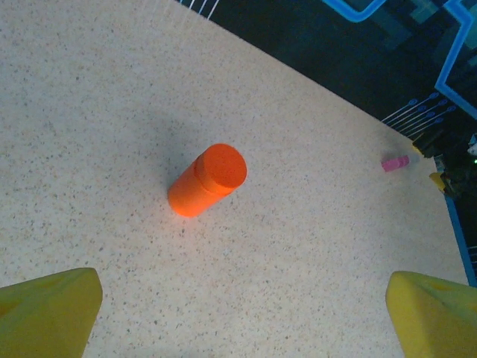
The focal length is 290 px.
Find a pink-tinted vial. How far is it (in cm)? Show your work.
Pixel: (395, 162)
Endpoints: (382, 168), (409, 159)
Span in pixels = √((409 - 382)² + (168 - 159)²) = 28 px
Real span ≈ 6.1 cm
Distance from the camera = focal length × real span / span in pixels = 290 × 6.1 / 28 = 63.2 cm
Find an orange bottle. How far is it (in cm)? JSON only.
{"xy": [206, 180], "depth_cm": 28.6}
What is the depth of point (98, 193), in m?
0.325
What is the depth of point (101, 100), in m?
0.370
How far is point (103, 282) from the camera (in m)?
0.296
